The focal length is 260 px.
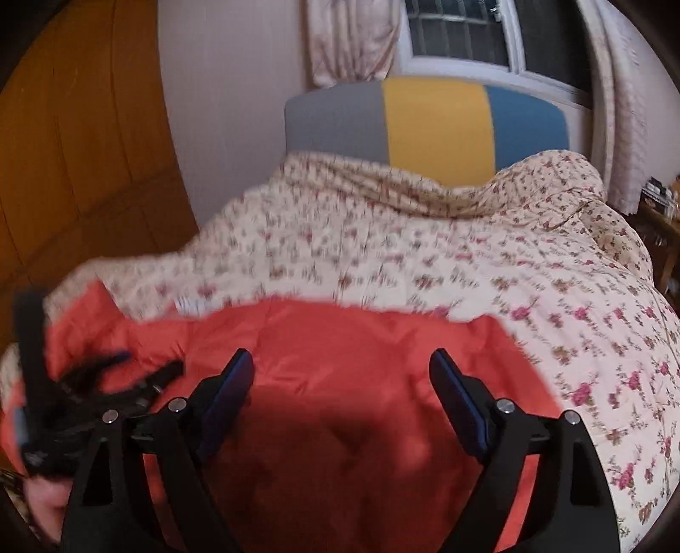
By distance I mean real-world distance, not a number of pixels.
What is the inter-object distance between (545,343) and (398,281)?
0.612 ft

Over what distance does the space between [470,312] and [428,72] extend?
117.0 centimetres

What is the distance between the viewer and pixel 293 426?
0.405 feet

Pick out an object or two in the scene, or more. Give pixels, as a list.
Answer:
- jacket (340, 340)

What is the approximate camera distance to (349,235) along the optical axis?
1.731 ft

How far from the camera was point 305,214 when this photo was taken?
689 millimetres

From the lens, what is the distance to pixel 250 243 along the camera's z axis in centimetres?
55.1

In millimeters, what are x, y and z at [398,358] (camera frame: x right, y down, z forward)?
(41, 51, 173)

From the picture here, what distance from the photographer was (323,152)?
0.831 m

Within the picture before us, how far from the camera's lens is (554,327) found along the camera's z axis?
0.212 meters

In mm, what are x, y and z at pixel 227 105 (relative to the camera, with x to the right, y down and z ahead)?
(-597, -956, 1052)

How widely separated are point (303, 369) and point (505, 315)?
0.220 metres

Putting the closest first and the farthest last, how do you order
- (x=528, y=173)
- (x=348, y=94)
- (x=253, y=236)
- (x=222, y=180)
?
(x=253, y=236) < (x=528, y=173) < (x=348, y=94) < (x=222, y=180)

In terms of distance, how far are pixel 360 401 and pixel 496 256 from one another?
43.2 centimetres

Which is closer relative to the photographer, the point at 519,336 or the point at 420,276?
the point at 519,336

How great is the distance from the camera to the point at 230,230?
0.570m

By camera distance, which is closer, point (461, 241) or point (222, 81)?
point (461, 241)

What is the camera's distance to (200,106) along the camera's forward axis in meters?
1.066
